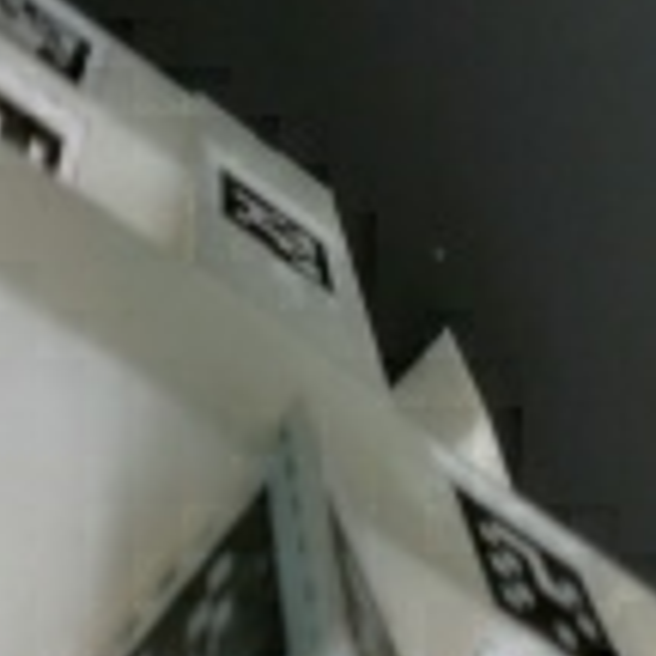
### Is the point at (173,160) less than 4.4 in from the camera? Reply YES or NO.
NO.

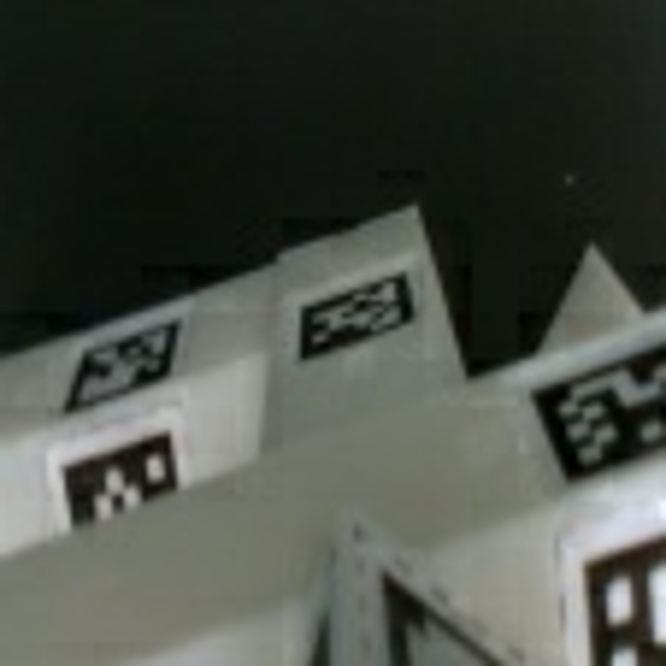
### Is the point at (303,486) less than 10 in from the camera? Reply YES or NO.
YES.

